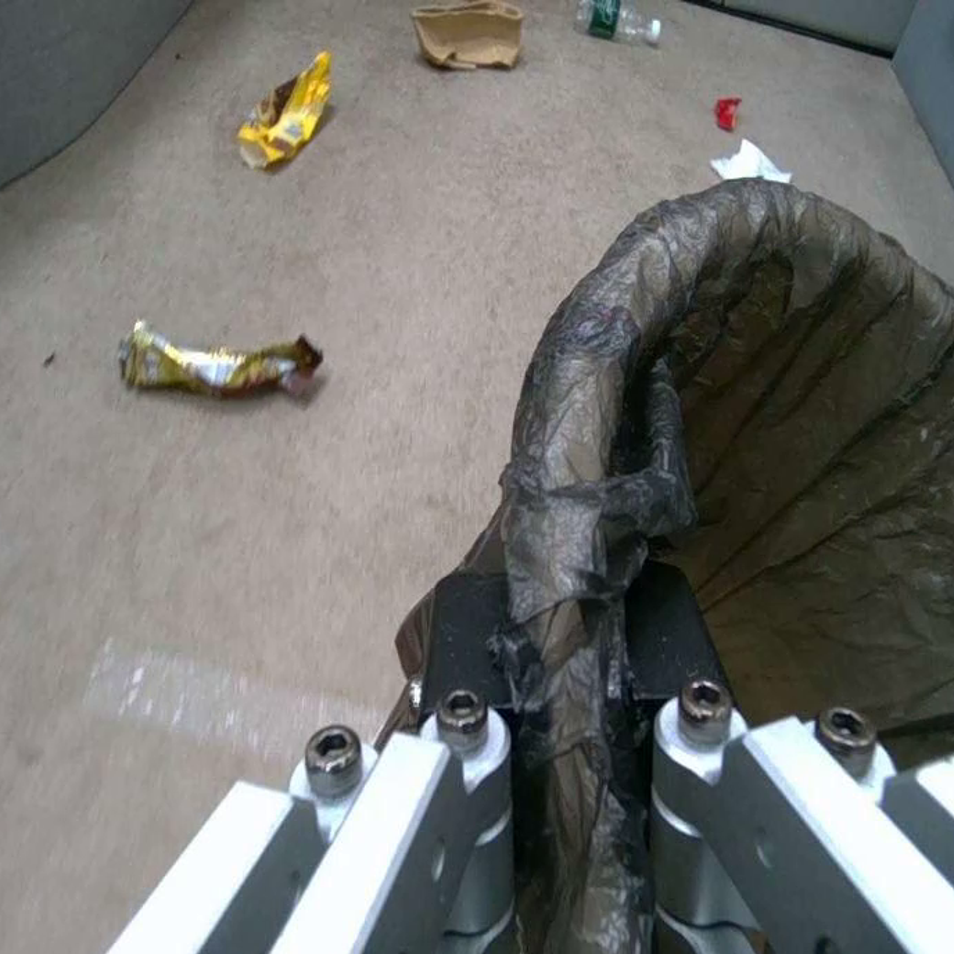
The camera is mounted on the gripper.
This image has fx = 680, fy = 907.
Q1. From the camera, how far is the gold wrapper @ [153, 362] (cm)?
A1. 63.3

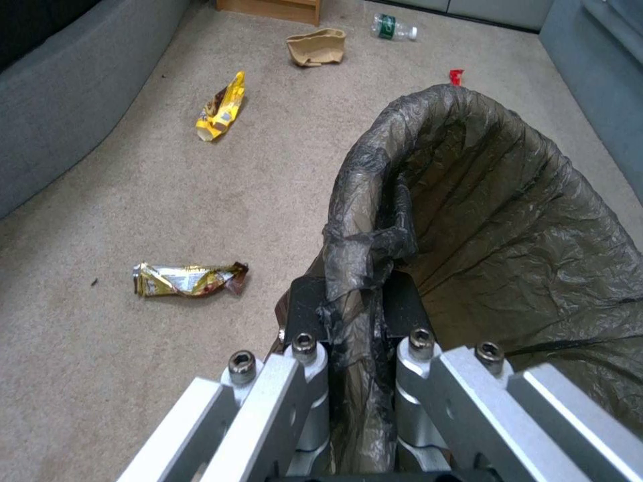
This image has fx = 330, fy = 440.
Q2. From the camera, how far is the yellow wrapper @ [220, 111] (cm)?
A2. 81.8

